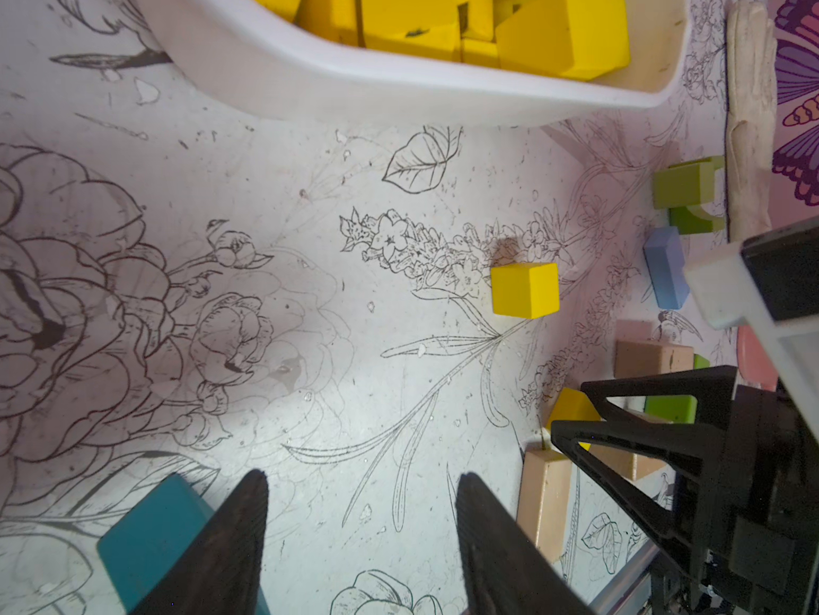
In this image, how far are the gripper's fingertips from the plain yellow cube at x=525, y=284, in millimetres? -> Around 134 mm to the plain yellow cube at x=525, y=284.
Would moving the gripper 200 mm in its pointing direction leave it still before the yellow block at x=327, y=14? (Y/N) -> N.
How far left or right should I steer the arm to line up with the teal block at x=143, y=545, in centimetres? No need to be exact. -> 7 cm to the left, roughly.
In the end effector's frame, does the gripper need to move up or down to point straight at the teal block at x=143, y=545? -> In the tool frame, pointing straight at the teal block at x=143, y=545 requires the gripper to move down.
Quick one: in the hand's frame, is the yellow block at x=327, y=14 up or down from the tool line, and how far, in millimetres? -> The TCP, moving up or down in the end effector's frame to center on the yellow block at x=327, y=14, needs to go 111 mm up.
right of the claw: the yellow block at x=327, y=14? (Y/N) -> N.
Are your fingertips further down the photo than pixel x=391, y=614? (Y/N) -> N.
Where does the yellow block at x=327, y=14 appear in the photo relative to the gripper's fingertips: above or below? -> The yellow block at x=327, y=14 appears above the gripper's fingertips in the photo.
